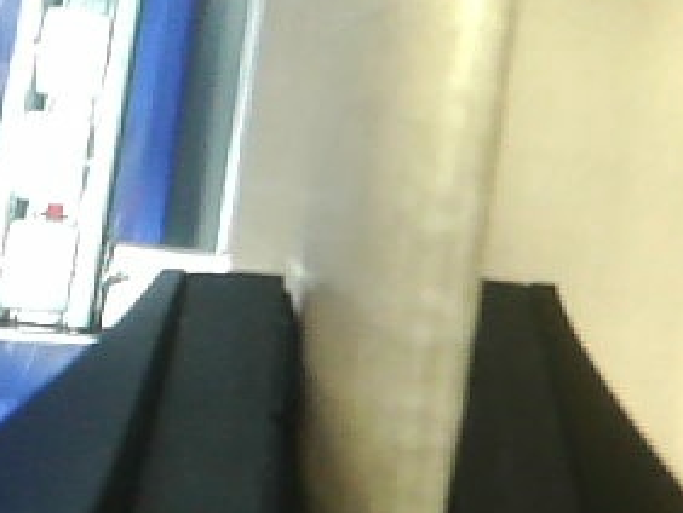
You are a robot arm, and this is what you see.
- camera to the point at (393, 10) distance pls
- 86 mm.
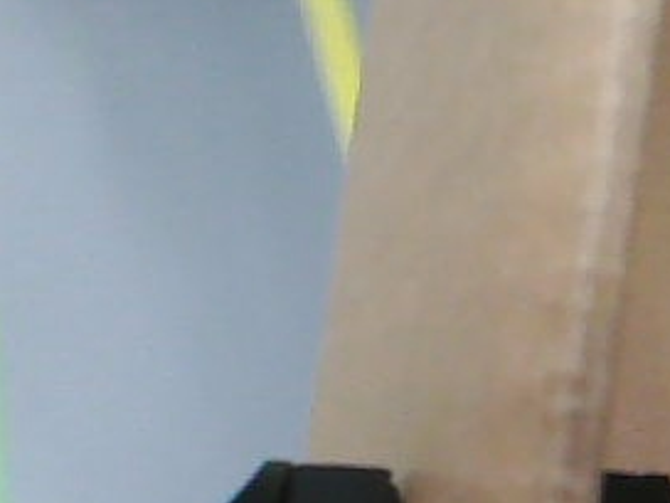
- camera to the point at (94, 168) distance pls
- 1089 mm.
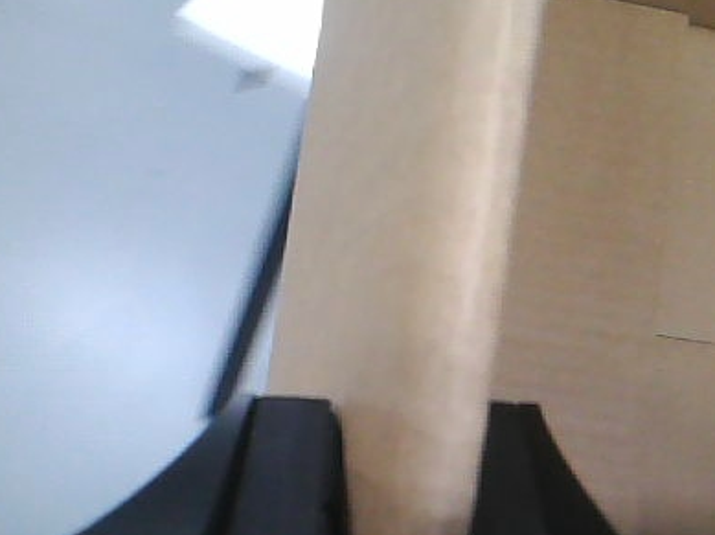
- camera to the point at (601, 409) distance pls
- 329 mm.
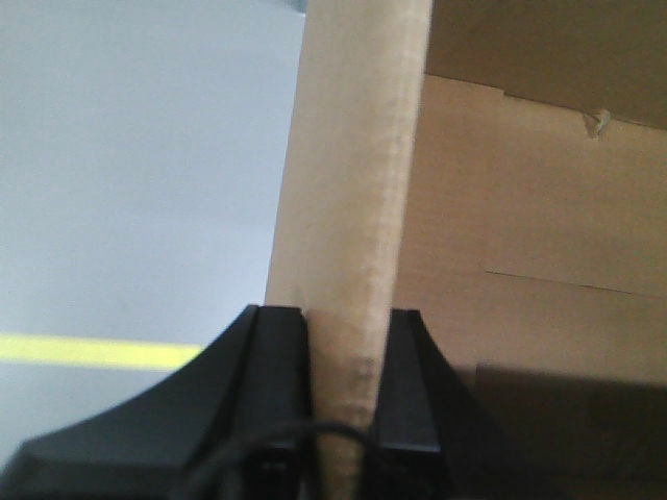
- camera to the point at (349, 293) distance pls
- 84 mm.
